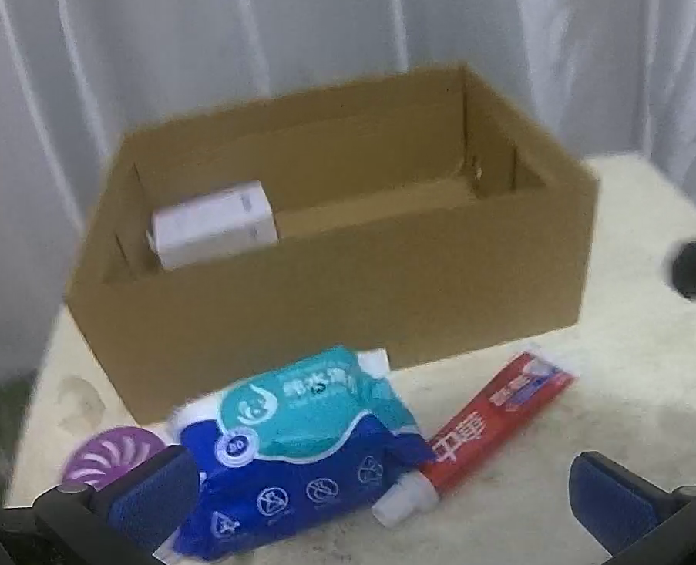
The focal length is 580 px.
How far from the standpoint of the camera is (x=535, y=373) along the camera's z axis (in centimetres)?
29.8

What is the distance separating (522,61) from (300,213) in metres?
0.295

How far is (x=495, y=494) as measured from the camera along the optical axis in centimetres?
25.3

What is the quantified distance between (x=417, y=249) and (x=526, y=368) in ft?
0.305

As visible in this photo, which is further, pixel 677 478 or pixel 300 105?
pixel 300 105

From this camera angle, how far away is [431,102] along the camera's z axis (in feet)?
1.386

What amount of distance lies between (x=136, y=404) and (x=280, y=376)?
0.329 ft

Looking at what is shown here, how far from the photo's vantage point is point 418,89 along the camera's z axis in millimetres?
416

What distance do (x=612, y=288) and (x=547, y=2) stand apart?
1.103ft

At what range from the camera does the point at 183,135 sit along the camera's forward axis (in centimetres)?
41.5

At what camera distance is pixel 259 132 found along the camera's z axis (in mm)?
422

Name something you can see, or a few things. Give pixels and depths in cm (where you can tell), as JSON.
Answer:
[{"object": "red toothpaste tube", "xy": [491, 428], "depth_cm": 27.4}, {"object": "desk", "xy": [653, 398], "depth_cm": 27.9}, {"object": "purple disc", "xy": [105, 455], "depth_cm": 25.8}, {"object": "small white box", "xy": [215, 224], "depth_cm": 41.3}, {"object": "blue wipes pack", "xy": [298, 452], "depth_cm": 24.2}, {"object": "cardboard box", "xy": [337, 290]}]

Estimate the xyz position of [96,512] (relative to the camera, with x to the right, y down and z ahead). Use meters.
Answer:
(-0.045, 0.040, 0.090)

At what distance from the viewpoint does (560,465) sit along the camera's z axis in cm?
25.7

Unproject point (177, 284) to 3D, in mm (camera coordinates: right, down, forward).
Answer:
(-80, 0, 264)

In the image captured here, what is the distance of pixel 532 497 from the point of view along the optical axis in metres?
0.247

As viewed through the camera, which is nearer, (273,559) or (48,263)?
(273,559)

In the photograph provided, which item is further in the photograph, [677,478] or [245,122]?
[245,122]
